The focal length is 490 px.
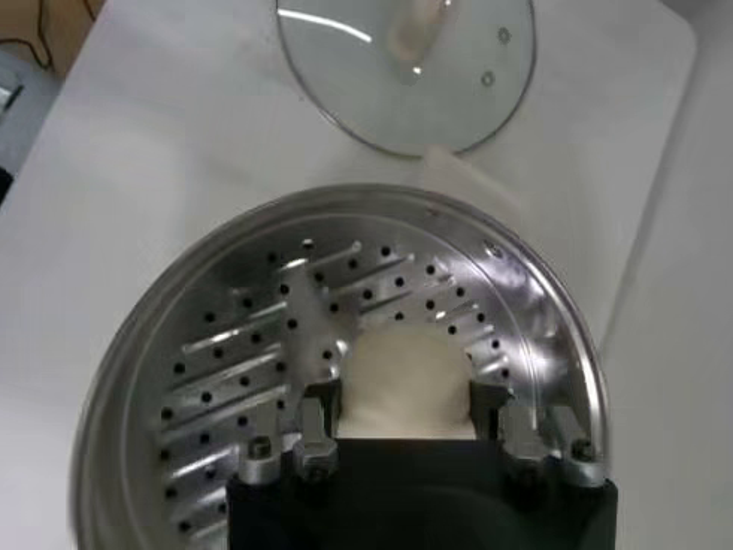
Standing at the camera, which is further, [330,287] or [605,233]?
[605,233]

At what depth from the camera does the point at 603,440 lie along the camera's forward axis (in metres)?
0.285

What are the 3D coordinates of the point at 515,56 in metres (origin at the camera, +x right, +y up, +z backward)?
(0.161, 0.235, -0.520)

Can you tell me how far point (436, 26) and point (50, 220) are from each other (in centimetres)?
39.8

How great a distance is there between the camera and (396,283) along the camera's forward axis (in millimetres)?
315

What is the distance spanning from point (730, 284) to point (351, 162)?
372 mm

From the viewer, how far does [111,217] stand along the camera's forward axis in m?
0.427

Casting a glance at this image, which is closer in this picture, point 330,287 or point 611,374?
point 330,287

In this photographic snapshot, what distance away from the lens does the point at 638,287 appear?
54.1 cm

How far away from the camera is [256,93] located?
45.8 cm

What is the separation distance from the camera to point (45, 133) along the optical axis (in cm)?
41.8

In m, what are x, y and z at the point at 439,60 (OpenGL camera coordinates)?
(0.075, 0.220, -0.500)

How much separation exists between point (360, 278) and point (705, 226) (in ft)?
1.302

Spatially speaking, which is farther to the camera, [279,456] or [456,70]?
[456,70]

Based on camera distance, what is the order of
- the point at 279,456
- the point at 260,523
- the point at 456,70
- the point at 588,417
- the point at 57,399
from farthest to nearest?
the point at 456,70 > the point at 57,399 > the point at 588,417 > the point at 279,456 > the point at 260,523

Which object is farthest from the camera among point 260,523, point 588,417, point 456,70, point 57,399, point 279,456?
point 456,70

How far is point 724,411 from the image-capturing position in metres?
0.398

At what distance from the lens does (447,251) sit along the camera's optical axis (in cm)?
31.0

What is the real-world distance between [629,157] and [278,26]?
0.411m

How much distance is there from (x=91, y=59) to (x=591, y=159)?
0.509 meters

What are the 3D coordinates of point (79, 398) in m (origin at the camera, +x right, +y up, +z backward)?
(-0.242, -0.104, -0.417)

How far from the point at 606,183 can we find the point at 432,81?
23.3 cm

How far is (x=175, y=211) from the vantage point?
1.439 ft
